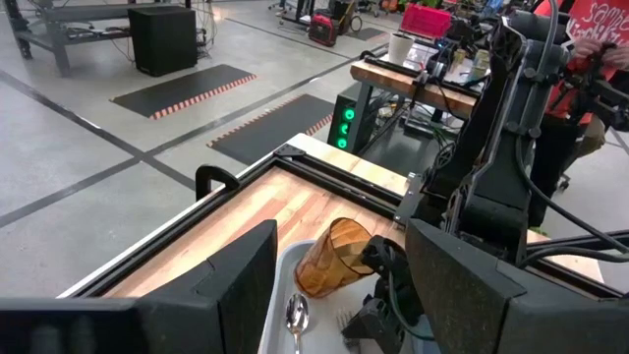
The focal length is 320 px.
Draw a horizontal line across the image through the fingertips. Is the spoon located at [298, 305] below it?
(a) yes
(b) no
a
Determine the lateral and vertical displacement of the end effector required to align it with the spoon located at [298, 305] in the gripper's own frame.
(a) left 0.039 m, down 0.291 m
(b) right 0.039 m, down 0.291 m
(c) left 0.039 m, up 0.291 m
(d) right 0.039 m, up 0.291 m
a
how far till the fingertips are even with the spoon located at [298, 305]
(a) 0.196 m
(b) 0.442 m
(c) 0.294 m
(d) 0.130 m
c
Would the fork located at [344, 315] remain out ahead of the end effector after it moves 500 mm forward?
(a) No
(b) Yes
a
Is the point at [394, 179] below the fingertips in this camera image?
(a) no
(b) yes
a
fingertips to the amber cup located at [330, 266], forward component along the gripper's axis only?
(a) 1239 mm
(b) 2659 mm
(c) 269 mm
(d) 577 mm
c
